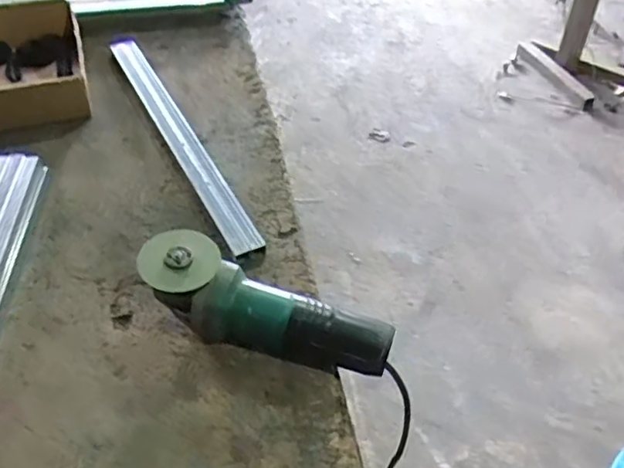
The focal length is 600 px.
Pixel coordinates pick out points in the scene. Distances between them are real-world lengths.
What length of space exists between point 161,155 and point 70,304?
271 millimetres

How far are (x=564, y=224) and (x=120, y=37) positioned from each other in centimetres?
138.7

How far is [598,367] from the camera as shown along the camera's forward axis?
57.26 inches

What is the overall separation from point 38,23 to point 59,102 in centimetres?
29.3

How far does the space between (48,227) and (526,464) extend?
42.95 inches

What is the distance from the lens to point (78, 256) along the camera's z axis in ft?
2.426

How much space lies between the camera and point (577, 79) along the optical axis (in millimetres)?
2250

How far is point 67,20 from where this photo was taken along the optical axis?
1.090 meters

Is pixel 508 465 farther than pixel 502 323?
No

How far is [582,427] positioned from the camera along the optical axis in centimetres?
134.5

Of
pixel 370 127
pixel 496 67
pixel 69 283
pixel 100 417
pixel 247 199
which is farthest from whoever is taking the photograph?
pixel 496 67

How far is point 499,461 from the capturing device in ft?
4.302

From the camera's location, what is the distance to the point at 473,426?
53.68 inches

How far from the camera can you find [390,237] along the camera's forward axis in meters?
1.741

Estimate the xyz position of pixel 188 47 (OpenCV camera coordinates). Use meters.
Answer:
(-0.220, -0.334, 1.076)

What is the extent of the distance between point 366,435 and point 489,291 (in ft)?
1.739

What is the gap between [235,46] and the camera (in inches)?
42.18

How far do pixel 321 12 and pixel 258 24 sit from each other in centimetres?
29.9

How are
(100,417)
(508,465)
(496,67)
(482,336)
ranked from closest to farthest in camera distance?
(100,417)
(508,465)
(482,336)
(496,67)

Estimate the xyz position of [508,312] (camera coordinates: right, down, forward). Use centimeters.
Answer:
(50.9, 20.3, 155.8)

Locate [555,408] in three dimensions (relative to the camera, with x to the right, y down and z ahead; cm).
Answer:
(56.1, 40.1, 138.5)

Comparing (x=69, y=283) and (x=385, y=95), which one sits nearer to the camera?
(x=69, y=283)
